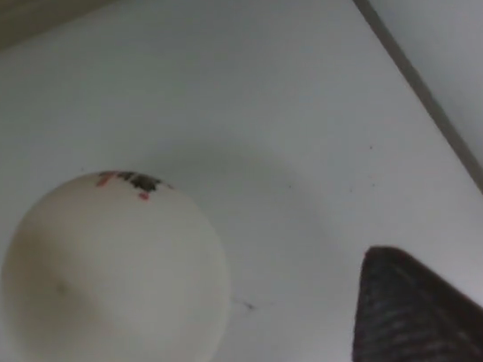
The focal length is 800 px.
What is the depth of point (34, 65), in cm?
17.1
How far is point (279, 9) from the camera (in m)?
0.183
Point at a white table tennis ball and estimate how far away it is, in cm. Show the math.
Position in the image: (117, 268)
Endpoints: (2, 289), (229, 289)
Span in the image = 229 - 2 = 227 px
Physical span ≈ 3.6 cm
Distance from the camera = focal length · physical span / span in the image = 800 · 3.6 / 227 = 12.7 cm
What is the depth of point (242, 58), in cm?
17.7
